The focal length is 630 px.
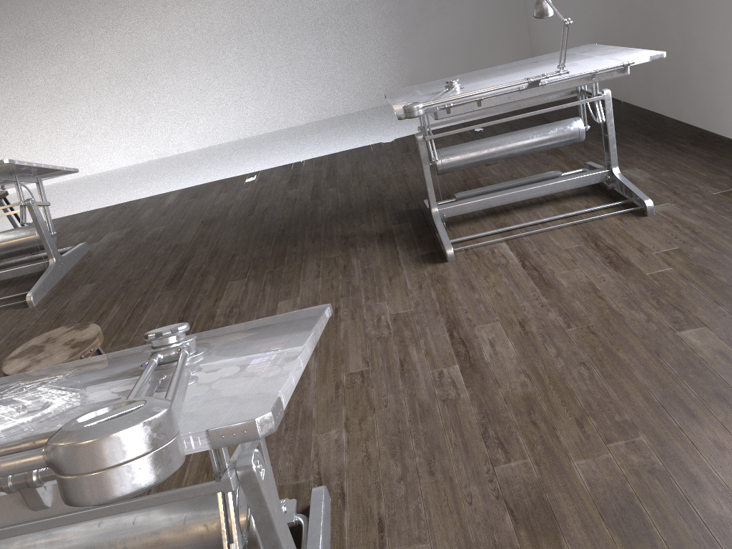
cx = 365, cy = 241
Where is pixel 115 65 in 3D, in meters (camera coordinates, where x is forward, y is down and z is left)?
(7.65, -2.13, 3.03)

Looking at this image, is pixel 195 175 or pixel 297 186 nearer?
pixel 297 186

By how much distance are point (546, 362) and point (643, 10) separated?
3565mm

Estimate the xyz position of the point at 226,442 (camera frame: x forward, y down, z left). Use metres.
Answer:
(0.74, 0.24, 0.16)

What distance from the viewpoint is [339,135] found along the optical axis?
6.84m

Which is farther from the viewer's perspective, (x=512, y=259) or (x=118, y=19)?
(x=118, y=19)

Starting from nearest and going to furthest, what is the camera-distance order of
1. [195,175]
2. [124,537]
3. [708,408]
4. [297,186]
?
1. [124,537]
2. [708,408]
3. [297,186]
4. [195,175]

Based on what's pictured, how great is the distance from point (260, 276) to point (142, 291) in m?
0.78

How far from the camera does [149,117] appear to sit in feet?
25.9

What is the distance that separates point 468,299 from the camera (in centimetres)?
281

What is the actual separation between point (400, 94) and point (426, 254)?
923 millimetres

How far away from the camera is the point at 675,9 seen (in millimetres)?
4275

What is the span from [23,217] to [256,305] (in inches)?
79.9

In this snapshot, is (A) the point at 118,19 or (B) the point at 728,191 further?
(A) the point at 118,19

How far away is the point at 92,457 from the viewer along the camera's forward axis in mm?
566

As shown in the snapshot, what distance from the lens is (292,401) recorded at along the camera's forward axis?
2388 mm

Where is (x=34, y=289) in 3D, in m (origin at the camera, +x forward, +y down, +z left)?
(4.05, 0.31, 2.12)

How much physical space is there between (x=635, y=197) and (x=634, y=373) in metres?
1.54

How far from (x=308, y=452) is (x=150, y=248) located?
9.60 ft

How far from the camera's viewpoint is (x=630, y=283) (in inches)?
103

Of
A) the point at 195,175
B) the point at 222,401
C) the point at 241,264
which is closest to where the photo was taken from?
the point at 222,401

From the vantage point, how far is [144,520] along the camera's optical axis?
1449 millimetres

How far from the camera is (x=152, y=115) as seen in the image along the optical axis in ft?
25.8
